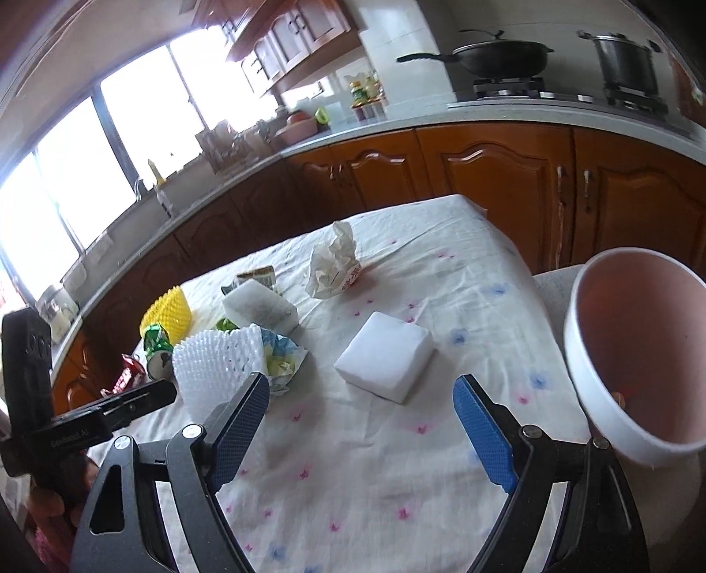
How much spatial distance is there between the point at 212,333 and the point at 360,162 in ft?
3.112

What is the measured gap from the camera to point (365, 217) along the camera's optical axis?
0.422 metres

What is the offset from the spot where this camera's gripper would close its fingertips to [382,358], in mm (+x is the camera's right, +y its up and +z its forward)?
(16, -3, 66)

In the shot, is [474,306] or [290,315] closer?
[474,306]

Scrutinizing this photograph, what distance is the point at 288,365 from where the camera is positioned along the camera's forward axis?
0.711ft

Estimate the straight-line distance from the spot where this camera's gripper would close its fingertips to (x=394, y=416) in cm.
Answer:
6.9

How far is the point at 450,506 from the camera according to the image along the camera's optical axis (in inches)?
4.63

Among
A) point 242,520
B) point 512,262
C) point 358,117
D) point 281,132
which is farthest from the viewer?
point 281,132

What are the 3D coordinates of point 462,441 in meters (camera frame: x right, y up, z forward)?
(0.065, -0.087, 0.146)

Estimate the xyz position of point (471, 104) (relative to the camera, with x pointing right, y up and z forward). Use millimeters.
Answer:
(308, 546, 552)

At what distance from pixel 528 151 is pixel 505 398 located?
2.001ft

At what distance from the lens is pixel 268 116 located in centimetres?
158.0

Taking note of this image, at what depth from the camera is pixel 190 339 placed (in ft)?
0.620

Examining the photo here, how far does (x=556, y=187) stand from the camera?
1.570ft

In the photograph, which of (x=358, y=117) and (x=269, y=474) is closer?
(x=269, y=474)

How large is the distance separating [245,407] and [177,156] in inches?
79.51

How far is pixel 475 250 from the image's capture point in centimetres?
26.8

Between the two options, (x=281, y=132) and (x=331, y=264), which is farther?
(x=281, y=132)

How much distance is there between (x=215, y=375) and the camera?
0.168 m

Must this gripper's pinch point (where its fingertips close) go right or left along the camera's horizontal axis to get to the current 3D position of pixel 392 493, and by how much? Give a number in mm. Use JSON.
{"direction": "right", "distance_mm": 20}

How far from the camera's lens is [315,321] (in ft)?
0.941

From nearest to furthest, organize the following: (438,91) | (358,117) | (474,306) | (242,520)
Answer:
(242,520)
(474,306)
(438,91)
(358,117)

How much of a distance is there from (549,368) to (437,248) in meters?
0.185

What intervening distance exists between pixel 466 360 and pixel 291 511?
0.167 m

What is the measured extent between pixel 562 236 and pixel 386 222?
51.9 cm

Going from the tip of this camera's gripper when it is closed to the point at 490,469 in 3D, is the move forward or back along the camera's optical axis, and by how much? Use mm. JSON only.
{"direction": "back", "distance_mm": 57}

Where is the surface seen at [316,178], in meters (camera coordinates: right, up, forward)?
(-0.206, 0.604, 1.209)
